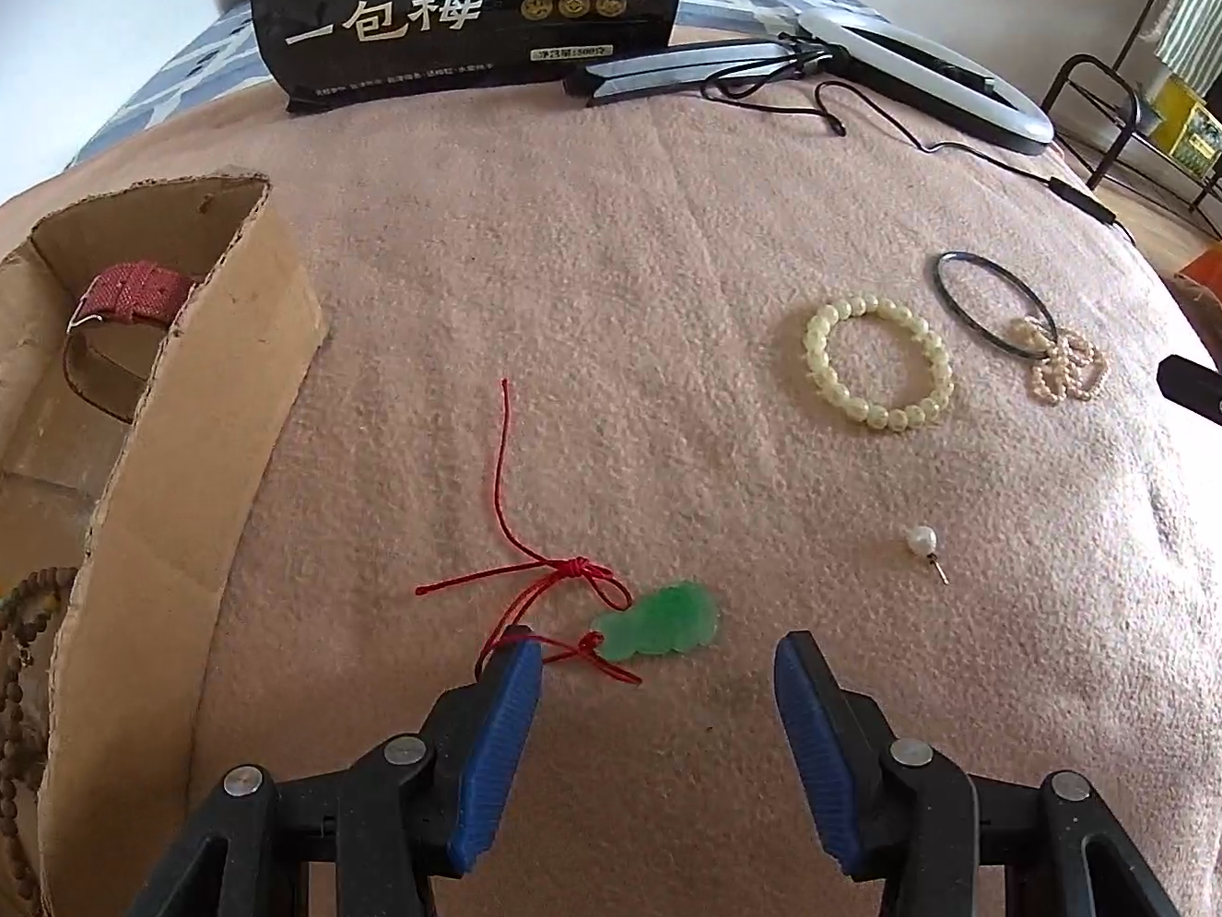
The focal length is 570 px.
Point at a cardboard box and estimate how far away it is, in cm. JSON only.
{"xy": [203, 421], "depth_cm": 10.1}
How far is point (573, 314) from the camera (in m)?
0.178
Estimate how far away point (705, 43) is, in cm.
25.6
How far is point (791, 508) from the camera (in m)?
0.157
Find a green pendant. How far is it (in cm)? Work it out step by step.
Location: (675, 617)
Edge pixels: (602, 643), (715, 606)
Size in the image = sqrt((715 - 602)^2 + (643 - 606)^2) = 119 px
Real size: about 2.9 cm
Distance = focal length * real size / size in the image = 570 * 2.9 / 119 = 13.9 cm
